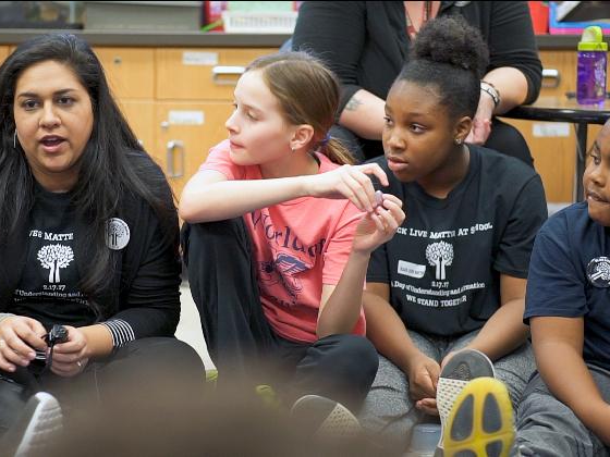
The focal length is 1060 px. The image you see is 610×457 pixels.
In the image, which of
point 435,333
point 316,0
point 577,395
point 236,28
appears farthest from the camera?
point 236,28

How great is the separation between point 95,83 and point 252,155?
35 cm

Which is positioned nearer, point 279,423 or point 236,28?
point 279,423

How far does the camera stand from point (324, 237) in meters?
1.92

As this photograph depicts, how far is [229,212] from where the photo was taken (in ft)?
5.88

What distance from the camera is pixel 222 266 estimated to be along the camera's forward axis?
1.83 meters

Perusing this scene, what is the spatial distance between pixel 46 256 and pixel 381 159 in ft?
2.34

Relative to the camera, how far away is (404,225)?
6.84 feet

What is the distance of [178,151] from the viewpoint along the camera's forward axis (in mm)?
3948

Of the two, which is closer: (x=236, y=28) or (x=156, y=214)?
(x=156, y=214)

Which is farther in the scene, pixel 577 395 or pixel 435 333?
pixel 435 333

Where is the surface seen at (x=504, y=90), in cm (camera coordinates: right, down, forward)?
(46, -32, 247)

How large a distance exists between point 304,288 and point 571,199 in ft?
7.58

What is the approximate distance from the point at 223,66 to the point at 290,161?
197 cm

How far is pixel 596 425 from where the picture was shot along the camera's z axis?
1.69 meters

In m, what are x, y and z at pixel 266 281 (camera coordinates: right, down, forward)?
(-0.07, 0.10, 1.94)

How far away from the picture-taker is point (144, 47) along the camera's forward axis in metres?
3.86

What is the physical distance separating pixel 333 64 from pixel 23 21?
6.98 ft

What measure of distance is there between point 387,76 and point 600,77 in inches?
22.0

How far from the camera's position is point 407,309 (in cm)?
207

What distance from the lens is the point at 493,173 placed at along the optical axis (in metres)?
2.12

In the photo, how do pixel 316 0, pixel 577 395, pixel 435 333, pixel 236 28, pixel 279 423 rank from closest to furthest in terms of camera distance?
pixel 279 423 → pixel 577 395 → pixel 435 333 → pixel 316 0 → pixel 236 28

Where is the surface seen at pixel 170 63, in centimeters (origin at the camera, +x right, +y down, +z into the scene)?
(-49, -60, 387)
